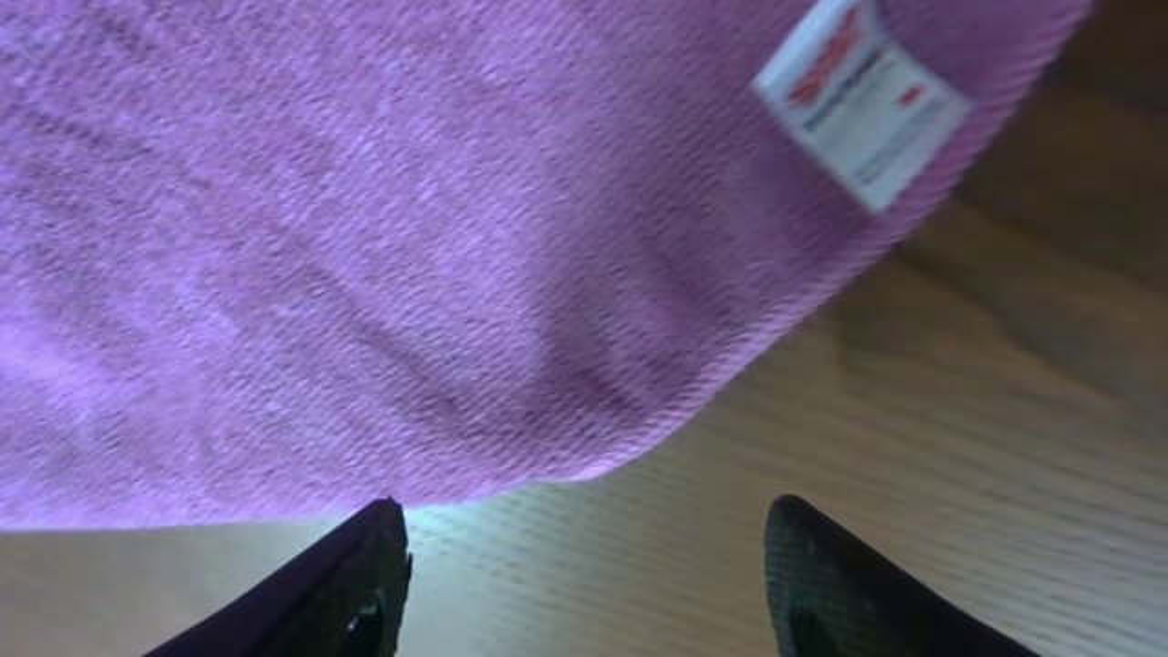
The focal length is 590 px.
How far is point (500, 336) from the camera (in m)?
0.13
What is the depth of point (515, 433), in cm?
13.2
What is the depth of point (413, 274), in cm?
12.6
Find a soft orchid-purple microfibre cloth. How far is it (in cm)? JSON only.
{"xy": [415, 236], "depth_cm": 12.3}
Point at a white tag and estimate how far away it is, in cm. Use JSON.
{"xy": [869, 110], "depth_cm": 10.2}
